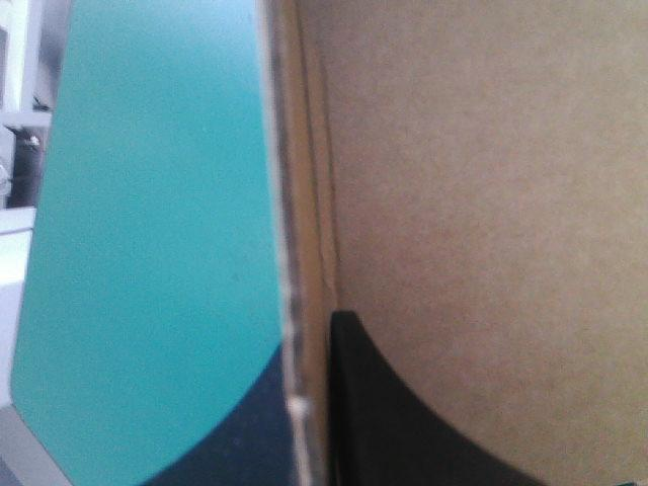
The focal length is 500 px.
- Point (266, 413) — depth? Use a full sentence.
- Relative to the camera, point (266, 413) sits at a depth of 76mm.
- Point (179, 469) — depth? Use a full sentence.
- Relative to the camera, point (179, 469) sits at a depth of 61mm.
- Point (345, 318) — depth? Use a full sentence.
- Relative to the camera, point (345, 318) sits at a depth of 112mm.
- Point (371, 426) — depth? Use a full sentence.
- Relative to the camera, point (371, 426) sits at a depth of 72mm.
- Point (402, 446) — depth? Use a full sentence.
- Relative to the camera, point (402, 446) sits at a depth of 66mm.
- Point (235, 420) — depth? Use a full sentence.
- Relative to the camera, point (235, 420) sits at a depth of 76mm.
